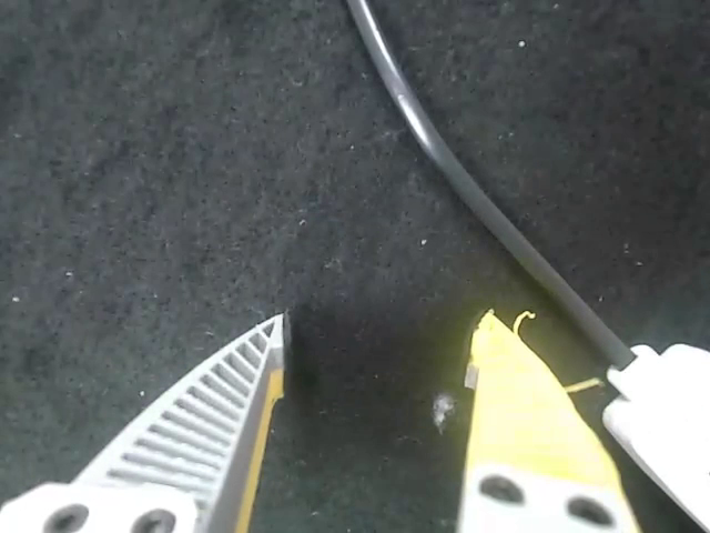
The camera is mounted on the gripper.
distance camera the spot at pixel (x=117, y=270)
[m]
~0.125 m
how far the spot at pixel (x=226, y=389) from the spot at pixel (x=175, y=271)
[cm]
~4.2 cm
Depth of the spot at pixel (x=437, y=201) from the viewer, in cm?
~12.0 cm
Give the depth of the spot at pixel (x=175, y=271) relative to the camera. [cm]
~12.4 cm
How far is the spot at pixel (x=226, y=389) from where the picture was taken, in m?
~0.093 m
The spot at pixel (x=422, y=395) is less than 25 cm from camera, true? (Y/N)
Y
